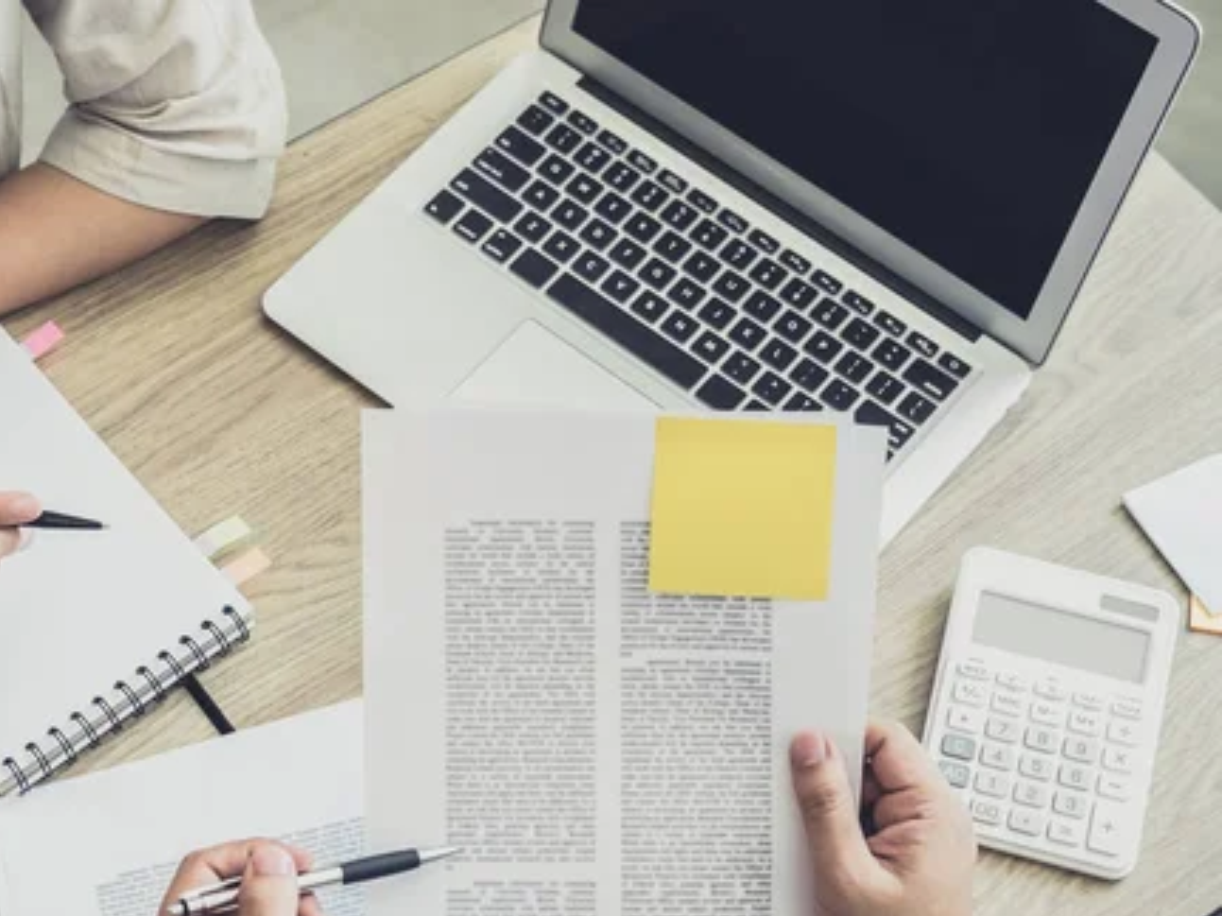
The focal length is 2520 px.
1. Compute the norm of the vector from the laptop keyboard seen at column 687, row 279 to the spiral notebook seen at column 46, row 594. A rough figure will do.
about 0.36 m
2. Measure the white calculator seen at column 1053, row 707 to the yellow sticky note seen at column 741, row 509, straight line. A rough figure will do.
about 0.19 m
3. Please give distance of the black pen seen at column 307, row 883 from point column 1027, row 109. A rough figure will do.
about 0.48 m
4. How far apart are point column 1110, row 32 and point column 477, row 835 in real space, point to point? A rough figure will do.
about 0.45 m
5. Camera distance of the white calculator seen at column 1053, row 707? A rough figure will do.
about 1.18 m
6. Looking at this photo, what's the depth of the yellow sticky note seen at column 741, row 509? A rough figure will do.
about 1.11 m
